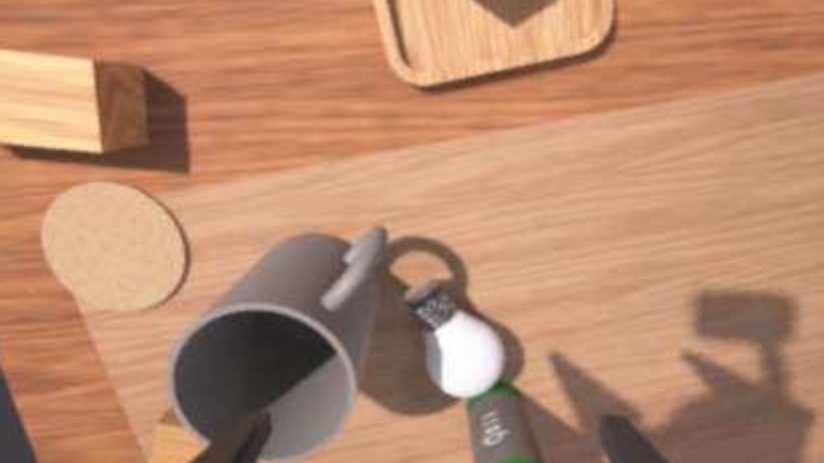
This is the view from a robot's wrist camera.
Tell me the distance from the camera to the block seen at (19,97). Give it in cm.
24 centimetres.

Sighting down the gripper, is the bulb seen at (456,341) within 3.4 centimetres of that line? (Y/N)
N.

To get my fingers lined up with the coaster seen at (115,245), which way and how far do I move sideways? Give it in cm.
21 centimetres to the left.

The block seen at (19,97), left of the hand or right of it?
Left.

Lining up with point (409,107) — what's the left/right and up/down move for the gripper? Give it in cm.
3 centimetres to the left and 6 centimetres up.

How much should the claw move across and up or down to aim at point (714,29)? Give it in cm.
16 centimetres to the right and 10 centimetres up.

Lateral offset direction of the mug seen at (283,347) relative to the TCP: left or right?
Left.

